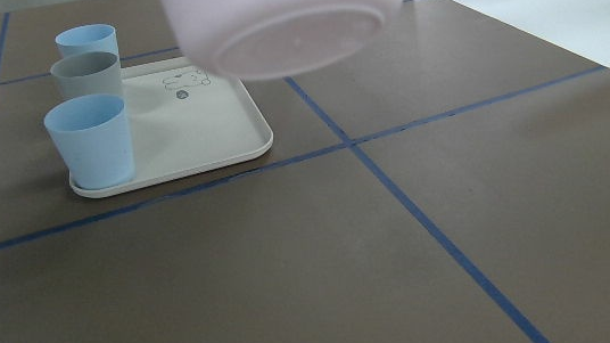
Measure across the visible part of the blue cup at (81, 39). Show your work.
Physical span ≈ 7.8 cm
Edge pixels: (55, 41), (115, 38)
Span in the image = √((115 - 55)² + (41 - 38)²) = 60 px
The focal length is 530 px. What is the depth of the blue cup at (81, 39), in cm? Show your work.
Depth = focal length × physical span / span in the image = 530 × 7.8 / 60 = 68.9 cm
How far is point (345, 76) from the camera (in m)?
0.751
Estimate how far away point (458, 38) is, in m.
0.845
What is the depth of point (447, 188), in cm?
52.1
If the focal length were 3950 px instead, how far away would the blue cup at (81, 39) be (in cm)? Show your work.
Depth = focal length × physical span / span in the image = 3950 × 7.8 / 60 = 513.5 cm
